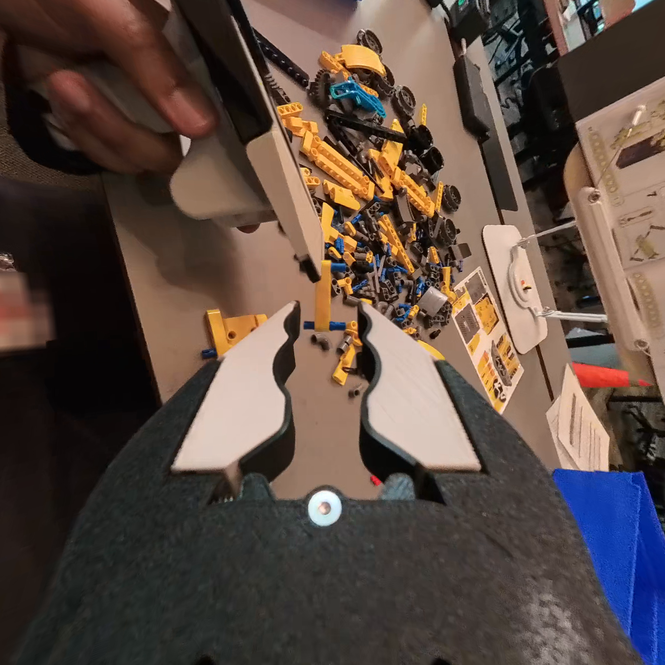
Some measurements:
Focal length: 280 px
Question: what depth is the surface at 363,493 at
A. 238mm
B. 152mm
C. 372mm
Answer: A. 238mm

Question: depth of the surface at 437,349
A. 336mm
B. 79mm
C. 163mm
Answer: A. 336mm

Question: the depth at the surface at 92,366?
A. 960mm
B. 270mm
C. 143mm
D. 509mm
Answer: B. 270mm

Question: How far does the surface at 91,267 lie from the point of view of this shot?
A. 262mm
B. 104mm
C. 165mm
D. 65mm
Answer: A. 262mm

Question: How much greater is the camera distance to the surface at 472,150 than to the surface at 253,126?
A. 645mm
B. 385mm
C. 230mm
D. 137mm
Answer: B. 385mm

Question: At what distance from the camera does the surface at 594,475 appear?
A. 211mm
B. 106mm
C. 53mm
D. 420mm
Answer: D. 420mm

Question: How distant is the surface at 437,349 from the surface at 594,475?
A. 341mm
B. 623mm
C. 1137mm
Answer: A. 341mm

